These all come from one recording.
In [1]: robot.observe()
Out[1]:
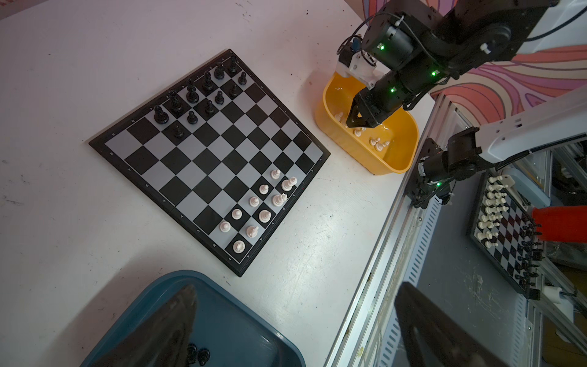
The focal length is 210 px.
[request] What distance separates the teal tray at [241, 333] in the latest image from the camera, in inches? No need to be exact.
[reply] Relative to the camera, the teal tray at [241, 333] in the latest image sits at a depth of 12 in.
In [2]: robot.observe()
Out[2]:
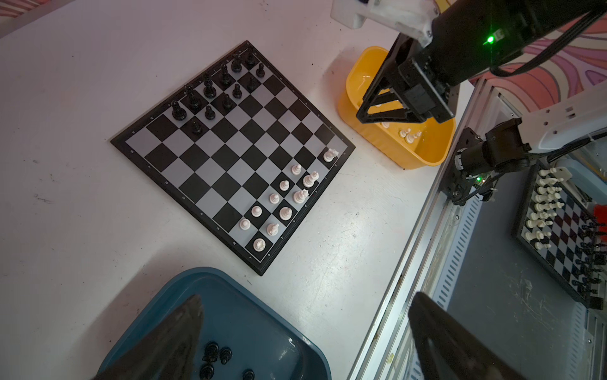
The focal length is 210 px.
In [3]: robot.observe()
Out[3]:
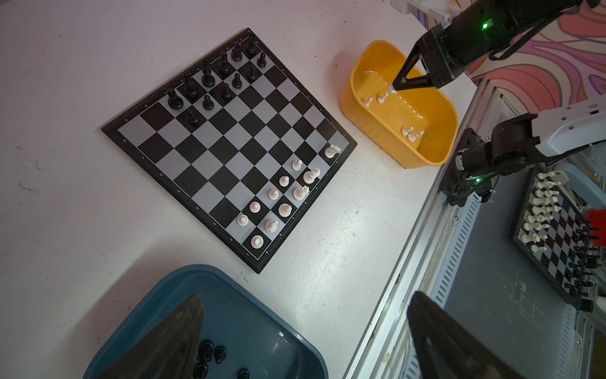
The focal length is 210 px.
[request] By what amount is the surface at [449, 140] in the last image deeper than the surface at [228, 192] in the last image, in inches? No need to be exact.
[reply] The surface at [449, 140] in the last image sits deeper in the scene than the surface at [228, 192] in the last image, by 5 in.
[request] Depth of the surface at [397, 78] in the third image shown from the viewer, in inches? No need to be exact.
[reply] The camera is separated from the surface at [397, 78] in the third image shown by 14 in.
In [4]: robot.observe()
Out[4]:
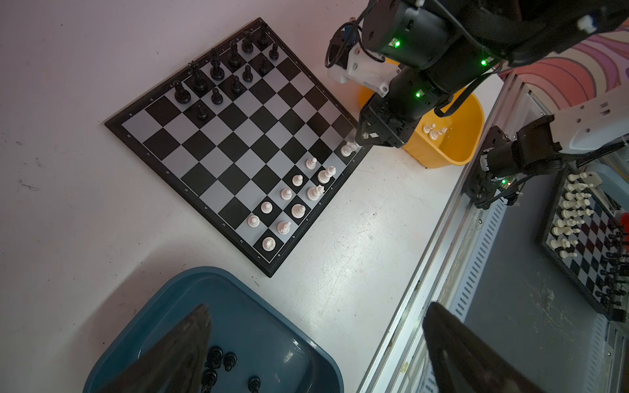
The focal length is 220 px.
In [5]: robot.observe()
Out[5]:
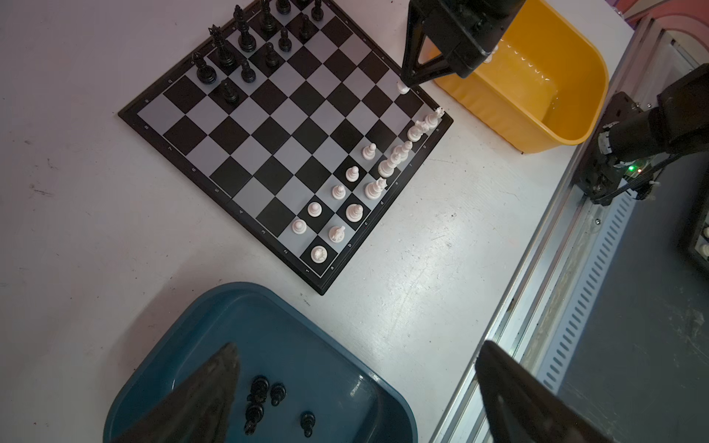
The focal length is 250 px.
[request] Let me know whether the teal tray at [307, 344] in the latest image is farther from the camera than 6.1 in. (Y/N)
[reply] Y
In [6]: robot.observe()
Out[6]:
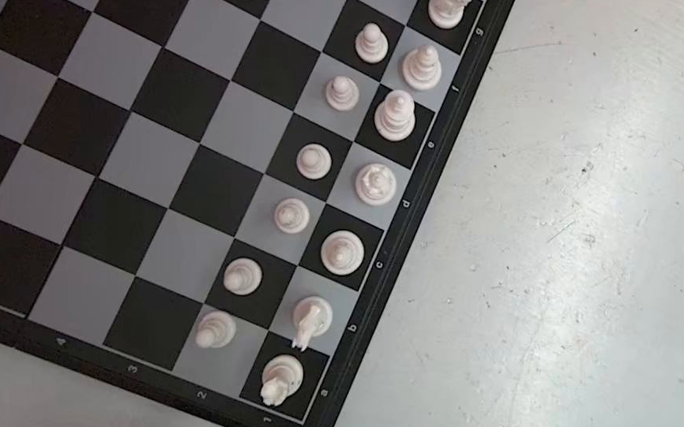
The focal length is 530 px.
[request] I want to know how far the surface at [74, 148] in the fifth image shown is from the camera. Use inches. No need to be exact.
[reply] In camera coordinates, the surface at [74, 148] in the fifth image shown has a depth of 10 in.
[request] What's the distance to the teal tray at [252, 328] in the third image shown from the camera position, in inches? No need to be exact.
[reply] The distance from the camera to the teal tray at [252, 328] in the third image shown comes out to 12 in.
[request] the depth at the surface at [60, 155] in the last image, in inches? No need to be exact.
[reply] The z-distance from the camera to the surface at [60, 155] in the last image is 11 in.
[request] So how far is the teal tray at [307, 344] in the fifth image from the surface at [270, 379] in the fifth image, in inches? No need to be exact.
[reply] The straight-line distance between the teal tray at [307, 344] in the fifth image and the surface at [270, 379] in the fifth image is 2 in.
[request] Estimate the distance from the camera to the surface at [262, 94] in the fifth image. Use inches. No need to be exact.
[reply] The surface at [262, 94] in the fifth image has a depth from the camera of 12 in.
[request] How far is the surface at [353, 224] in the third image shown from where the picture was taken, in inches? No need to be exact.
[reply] Relative to the camera, the surface at [353, 224] in the third image shown sits at a depth of 16 in.
